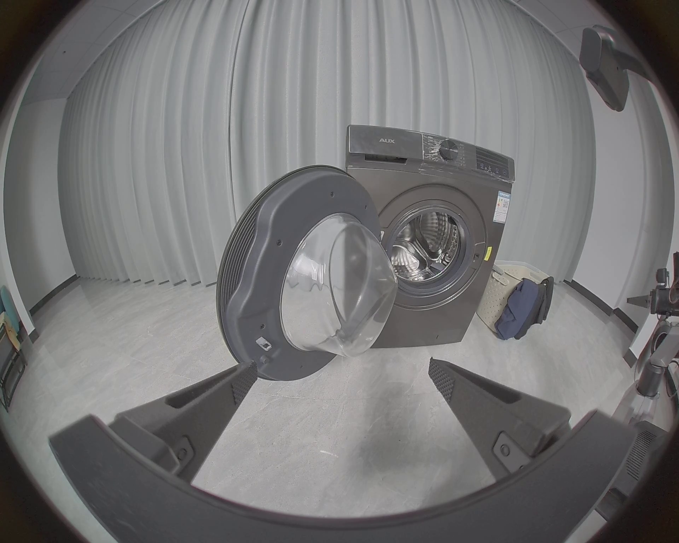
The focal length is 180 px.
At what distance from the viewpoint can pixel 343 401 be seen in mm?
570

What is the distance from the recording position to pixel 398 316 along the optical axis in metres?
0.695

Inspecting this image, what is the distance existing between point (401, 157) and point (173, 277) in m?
1.720

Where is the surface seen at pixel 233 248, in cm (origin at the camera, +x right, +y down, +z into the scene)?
(-13.7, -3.0, 21.8)

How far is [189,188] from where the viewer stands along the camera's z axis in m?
0.901

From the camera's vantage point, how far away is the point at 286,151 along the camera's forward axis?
911 mm

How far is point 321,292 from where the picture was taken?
26.9 centimetres

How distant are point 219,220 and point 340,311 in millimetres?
1128

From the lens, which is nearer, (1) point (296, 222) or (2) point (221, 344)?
(1) point (296, 222)

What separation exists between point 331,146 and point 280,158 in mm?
298

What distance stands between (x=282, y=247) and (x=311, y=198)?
0.087 metres

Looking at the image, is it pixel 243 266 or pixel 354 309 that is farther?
pixel 354 309

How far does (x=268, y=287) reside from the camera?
0.799 ft

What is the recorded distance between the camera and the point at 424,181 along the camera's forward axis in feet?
1.576

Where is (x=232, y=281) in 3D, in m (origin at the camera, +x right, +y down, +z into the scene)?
(-0.141, 0.014, 0.224)

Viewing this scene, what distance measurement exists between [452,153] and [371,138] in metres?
0.241

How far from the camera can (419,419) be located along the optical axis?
19.26 inches

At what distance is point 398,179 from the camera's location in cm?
48.4

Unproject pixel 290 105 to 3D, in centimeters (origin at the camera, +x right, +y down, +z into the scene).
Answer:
(-26.3, -90.3, 76.9)

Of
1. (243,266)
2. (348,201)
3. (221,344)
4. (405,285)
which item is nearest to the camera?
(243,266)

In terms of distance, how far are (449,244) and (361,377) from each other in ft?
2.061

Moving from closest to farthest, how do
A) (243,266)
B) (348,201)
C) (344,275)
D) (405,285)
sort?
(243,266)
(344,275)
(348,201)
(405,285)

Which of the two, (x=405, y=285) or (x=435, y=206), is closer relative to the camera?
(x=435, y=206)
